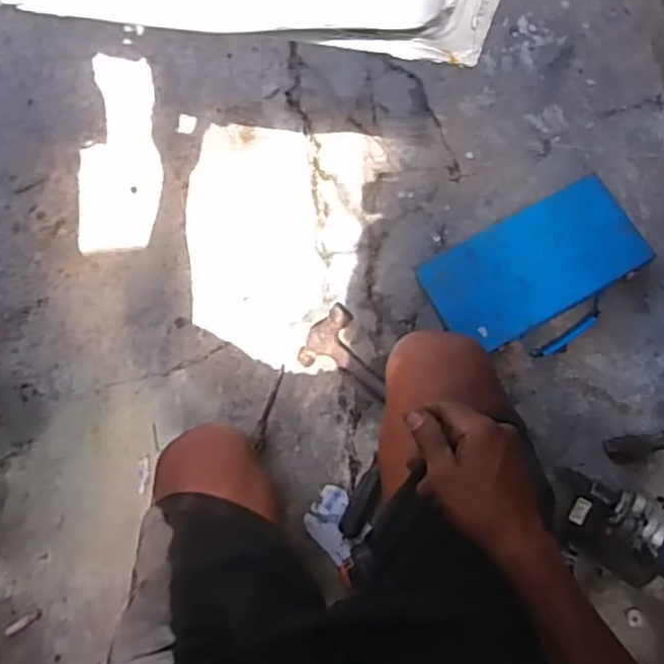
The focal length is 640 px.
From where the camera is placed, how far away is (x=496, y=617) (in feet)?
1.706

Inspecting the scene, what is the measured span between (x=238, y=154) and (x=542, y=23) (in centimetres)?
53.5

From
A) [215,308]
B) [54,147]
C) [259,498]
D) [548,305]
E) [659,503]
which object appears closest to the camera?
[659,503]

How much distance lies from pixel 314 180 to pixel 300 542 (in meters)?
0.499

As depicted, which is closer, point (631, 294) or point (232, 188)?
point (631, 294)

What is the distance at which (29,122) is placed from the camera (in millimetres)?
1061

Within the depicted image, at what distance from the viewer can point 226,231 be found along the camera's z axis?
97.0 centimetres

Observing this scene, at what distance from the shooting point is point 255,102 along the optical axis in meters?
1.013

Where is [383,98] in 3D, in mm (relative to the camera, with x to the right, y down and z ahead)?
(80, -366, 977)

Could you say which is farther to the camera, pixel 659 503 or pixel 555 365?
pixel 555 365

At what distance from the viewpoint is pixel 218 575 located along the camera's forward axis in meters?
0.618

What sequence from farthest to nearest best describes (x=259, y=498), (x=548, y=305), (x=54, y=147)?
(x=54, y=147), (x=548, y=305), (x=259, y=498)

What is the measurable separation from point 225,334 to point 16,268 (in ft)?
1.053

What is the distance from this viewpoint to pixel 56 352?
3.142ft

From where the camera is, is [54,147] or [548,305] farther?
[54,147]

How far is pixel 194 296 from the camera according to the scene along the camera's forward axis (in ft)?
3.132

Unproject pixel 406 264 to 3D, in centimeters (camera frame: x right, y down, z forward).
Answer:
(10.7, -9.7, 90.8)

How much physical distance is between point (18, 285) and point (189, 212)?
255 mm

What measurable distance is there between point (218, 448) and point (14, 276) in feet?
1.484

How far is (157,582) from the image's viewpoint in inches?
24.85

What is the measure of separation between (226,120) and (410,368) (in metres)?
0.598

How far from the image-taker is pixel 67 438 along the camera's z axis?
925 millimetres

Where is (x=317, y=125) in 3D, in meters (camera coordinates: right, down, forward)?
(-0.022, -0.322, 0.987)
